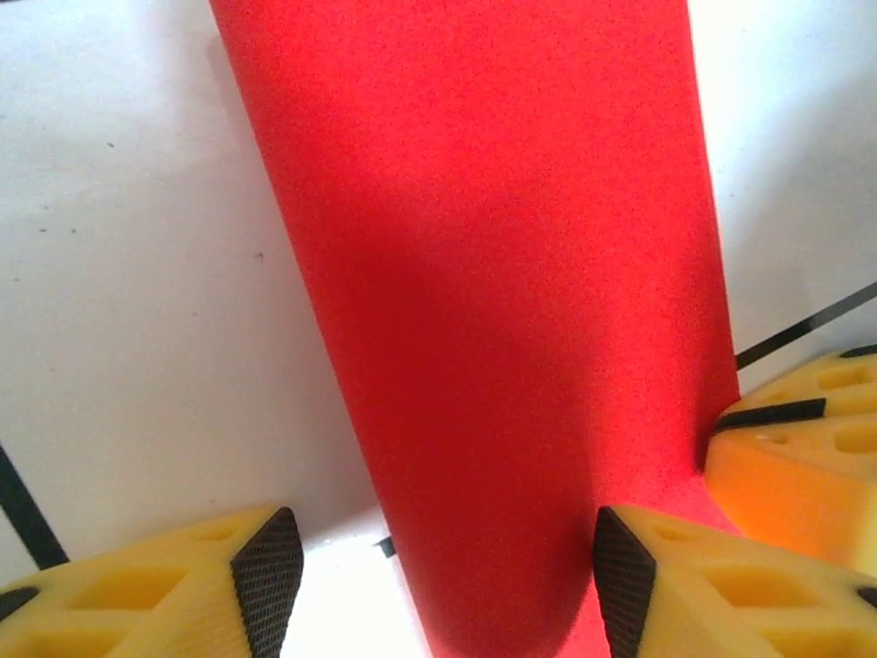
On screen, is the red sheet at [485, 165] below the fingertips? no
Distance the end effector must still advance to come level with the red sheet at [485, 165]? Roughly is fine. 1 in
